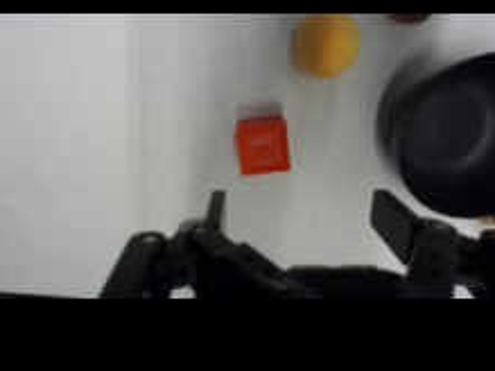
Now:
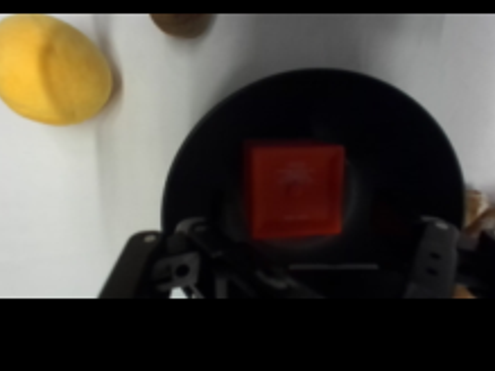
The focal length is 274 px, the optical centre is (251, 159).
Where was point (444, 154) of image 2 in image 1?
out of view
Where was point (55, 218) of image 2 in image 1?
hidden
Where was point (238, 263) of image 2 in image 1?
on the gripper
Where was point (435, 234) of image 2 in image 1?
on the gripper
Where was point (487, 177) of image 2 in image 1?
out of view
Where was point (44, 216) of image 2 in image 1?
hidden
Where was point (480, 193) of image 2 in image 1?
out of view
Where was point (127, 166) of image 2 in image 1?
[340, 105]
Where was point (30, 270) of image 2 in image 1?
hidden
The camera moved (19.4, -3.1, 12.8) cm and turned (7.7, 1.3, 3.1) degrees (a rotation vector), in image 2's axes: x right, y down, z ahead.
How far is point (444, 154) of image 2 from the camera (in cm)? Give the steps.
Same point in image 1: out of view, so can't triangulate
Depth by eye ~ 15.7 cm
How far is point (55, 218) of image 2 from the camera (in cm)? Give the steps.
Same point in image 1: hidden, so can't triangulate
Depth by eye ~ 21.9 cm
